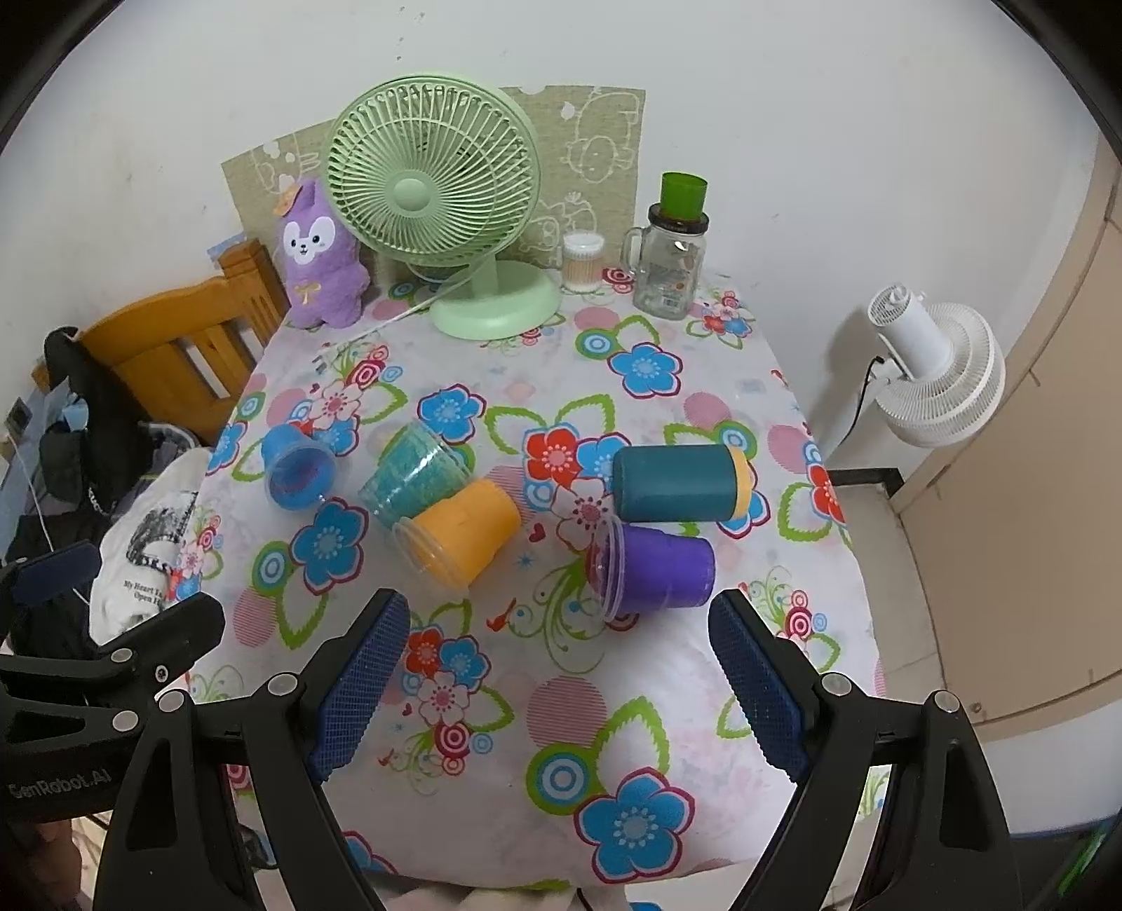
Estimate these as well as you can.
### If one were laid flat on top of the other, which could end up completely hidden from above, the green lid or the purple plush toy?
the green lid

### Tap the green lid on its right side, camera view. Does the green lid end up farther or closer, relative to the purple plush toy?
closer

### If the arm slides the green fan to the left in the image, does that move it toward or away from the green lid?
away from

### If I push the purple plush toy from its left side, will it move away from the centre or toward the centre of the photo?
toward the centre

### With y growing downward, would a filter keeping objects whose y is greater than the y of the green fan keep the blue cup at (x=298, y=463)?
yes

